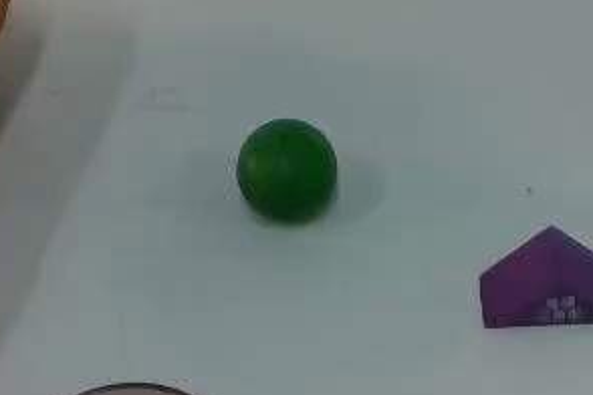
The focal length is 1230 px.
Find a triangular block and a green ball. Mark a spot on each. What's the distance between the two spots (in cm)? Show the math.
Triangular block: at (555, 285), depth: about 47.6 cm
Green ball: at (287, 170), depth: about 52.3 cm
Gap in the image plane: about 11.8 cm
Depth gap = 52.3 - 47.6 = 4.7 cm
Distance = sqrt(gap in the image plane^2 + depth gap^2) = sqrt(11.8^2 + 4.7^2) = 12.7 cm
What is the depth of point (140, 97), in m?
0.610
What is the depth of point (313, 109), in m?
0.598
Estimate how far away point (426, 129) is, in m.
0.585
